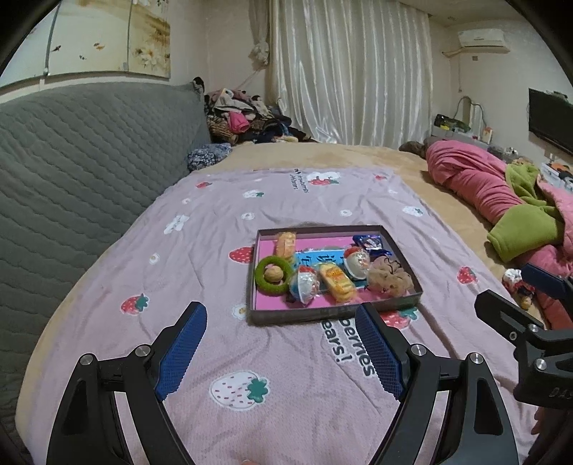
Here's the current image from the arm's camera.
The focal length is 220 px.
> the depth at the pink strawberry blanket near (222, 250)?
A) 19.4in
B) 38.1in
A
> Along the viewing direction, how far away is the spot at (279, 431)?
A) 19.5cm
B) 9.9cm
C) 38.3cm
A
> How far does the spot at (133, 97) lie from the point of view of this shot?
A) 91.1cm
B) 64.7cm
B
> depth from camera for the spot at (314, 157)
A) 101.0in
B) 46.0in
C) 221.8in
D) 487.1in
B
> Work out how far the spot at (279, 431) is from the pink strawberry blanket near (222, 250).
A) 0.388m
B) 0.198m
A
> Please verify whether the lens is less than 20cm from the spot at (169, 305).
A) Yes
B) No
B
